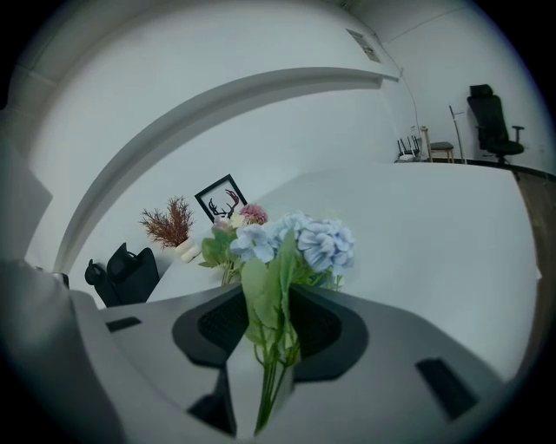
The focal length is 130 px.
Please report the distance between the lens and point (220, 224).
25.8 cm.
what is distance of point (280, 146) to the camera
84.3 cm.
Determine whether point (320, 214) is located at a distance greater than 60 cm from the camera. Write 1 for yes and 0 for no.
0
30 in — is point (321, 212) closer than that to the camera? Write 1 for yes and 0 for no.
1
